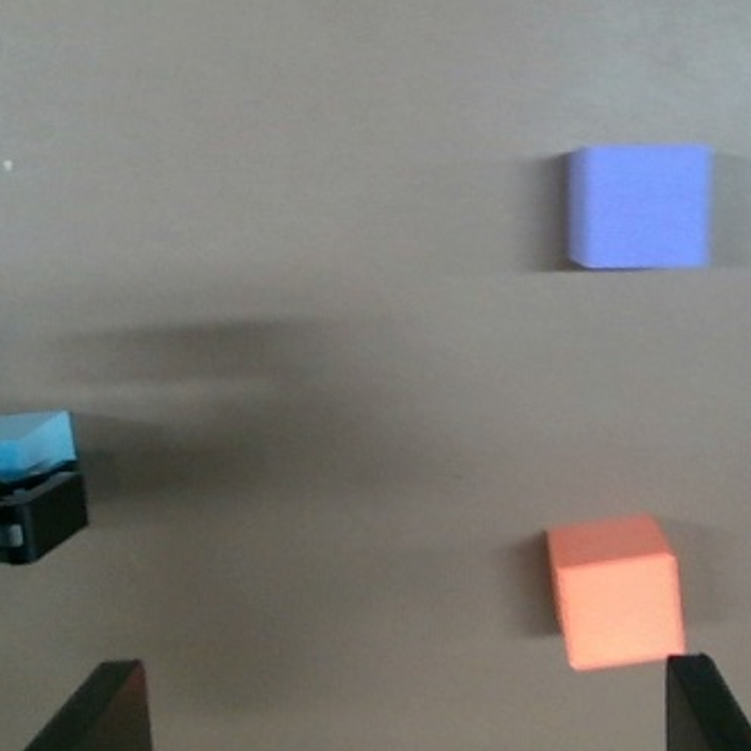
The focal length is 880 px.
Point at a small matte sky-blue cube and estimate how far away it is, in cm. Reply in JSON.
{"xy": [638, 203], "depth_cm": 42.7}
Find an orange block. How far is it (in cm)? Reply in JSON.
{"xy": [613, 566], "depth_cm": 47.1}
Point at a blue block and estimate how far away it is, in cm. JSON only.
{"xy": [14, 445], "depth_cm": 44.2}
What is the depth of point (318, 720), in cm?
54.9
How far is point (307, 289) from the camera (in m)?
0.490
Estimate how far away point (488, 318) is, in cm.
49.6
